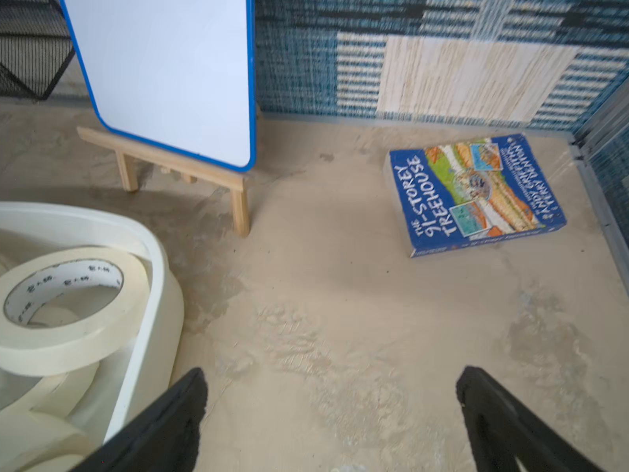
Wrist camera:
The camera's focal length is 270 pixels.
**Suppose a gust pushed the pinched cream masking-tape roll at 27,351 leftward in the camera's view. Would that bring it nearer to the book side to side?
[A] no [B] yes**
A

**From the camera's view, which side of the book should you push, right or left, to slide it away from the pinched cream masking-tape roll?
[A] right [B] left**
B

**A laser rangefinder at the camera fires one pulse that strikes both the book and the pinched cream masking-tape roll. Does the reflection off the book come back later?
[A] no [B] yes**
B

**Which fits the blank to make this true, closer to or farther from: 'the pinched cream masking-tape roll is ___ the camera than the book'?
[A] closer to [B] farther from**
A

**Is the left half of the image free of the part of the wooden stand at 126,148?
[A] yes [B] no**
B

